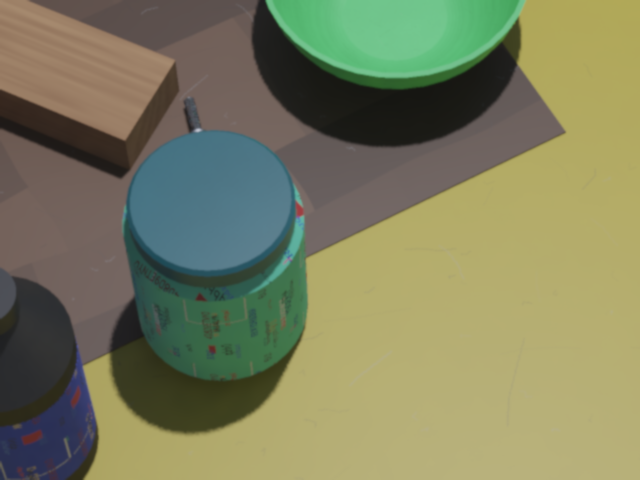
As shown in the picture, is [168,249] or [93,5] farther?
[93,5]

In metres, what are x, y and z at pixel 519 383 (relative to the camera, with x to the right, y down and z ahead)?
(0.099, 0.071, 1.078)

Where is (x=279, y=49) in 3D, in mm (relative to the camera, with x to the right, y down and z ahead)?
(-22, -103, 1178)

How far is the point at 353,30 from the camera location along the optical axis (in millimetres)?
1178

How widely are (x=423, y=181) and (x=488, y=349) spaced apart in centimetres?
10.2

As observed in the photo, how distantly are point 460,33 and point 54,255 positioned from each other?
0.249m

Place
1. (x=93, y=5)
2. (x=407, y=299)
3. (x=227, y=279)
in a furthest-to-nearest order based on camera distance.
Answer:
1. (x=93, y=5)
2. (x=407, y=299)
3. (x=227, y=279)

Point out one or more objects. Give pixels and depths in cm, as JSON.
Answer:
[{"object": "jar", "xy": [217, 254], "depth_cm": 99.1}]

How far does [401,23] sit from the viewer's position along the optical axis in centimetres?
118.0

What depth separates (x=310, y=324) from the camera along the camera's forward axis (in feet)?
3.597

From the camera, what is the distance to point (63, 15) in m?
1.156

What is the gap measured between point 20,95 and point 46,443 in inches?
8.51

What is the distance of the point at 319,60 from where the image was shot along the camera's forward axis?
1.116 meters

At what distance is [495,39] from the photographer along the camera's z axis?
3.662 ft

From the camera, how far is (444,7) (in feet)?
3.886

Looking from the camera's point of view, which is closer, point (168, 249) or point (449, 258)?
point (168, 249)

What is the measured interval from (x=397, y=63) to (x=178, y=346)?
215 millimetres

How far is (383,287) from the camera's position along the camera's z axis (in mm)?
1106
